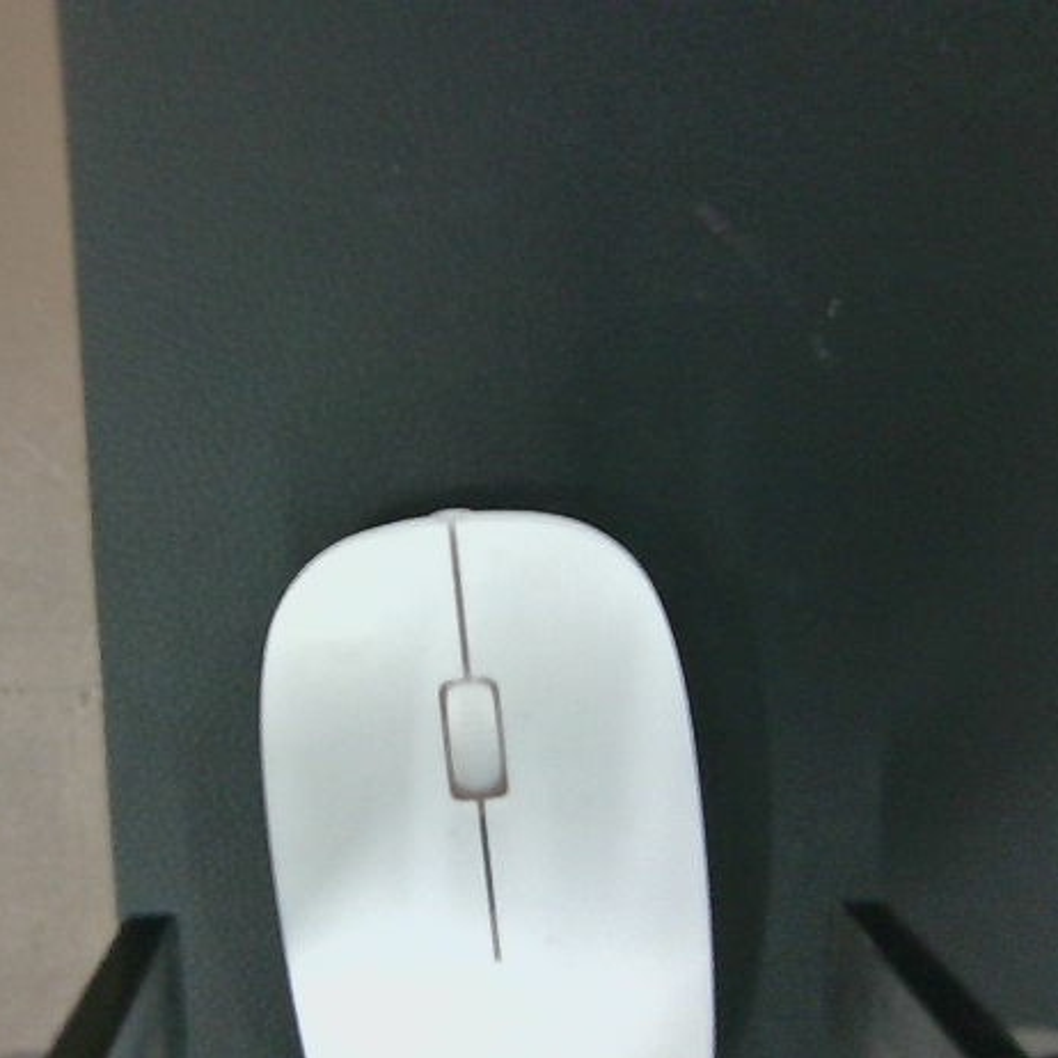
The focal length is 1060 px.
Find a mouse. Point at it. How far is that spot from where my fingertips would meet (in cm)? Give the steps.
Where the fingertips would meet: at (499, 940), depth ~ 16.0 cm
Mouse: at (484, 779), depth ~ 13.5 cm
Forward = object depth - fingertip depth = 13.5 - 16.0 = -2.5 cm
Right of the fingertips ~ -0.4 cm
Down from the fingertips ~ -3.0 cm
Straight-line distance = sqrt(forward**2 + right**2 + down**2) = sqrt((-2.5)**2 + (-0.4)**2 + (-3.0)**2) = 3.9 cm
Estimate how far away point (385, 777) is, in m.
0.136
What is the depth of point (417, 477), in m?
0.149
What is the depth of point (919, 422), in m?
0.145
